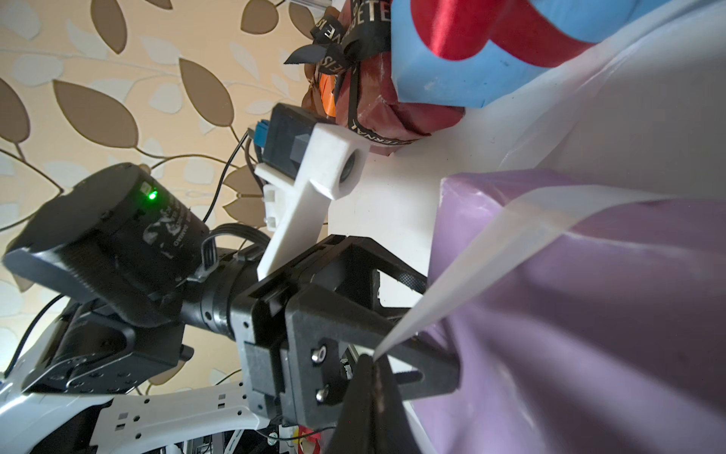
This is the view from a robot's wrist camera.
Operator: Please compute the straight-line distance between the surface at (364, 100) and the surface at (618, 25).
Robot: Around 0.153 m
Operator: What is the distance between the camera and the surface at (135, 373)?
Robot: Around 0.190 m
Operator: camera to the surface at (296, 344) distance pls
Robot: Around 0.127 m
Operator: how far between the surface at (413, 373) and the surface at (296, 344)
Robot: Around 0.058 m
